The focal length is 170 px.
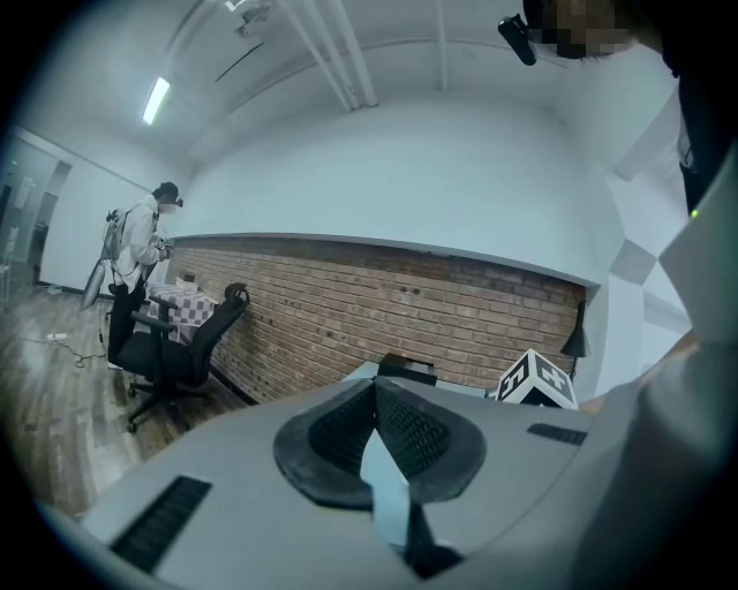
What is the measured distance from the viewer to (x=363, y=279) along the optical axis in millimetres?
1030

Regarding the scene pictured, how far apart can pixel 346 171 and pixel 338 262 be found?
62.9 cm

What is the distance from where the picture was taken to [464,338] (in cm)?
82.8

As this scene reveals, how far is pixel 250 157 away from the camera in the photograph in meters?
1.50

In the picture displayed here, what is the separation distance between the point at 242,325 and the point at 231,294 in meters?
0.46

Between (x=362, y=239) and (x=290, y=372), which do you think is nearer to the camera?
(x=362, y=239)

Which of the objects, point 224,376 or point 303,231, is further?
point 224,376

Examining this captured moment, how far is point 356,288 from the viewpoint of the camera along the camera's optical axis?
1.03m

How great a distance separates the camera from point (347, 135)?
1099 mm

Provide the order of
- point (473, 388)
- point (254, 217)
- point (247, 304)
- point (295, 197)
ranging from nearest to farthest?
point (473, 388), point (247, 304), point (295, 197), point (254, 217)

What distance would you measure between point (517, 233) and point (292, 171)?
5.330 feet

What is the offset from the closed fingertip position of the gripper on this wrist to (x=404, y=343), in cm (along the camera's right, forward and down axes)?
(17.3, 80.0, 22.5)

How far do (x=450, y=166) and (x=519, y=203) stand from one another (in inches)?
17.35

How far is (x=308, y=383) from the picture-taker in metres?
1.03

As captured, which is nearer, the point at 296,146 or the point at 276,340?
the point at 276,340

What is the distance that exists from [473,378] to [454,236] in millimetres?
733

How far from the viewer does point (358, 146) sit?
1.05m

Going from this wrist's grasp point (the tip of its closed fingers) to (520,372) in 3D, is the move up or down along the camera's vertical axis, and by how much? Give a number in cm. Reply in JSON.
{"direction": "down", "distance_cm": 3.3}

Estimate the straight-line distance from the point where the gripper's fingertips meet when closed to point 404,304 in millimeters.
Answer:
852

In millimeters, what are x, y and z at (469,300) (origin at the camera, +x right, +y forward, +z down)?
(524, 849, 41)

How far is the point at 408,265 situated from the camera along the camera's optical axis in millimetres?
968

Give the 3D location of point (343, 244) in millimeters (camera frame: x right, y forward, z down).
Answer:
(-179, 1106, -311)

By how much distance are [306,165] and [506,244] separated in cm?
147.8

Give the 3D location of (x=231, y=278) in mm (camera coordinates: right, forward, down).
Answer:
(-1336, 1413, -136)

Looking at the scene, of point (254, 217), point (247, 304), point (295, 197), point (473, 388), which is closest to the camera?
point (473, 388)

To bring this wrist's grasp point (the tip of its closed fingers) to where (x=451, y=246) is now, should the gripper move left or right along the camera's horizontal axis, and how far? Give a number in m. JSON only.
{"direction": "right", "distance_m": 0.382}

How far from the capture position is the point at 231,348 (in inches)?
50.61
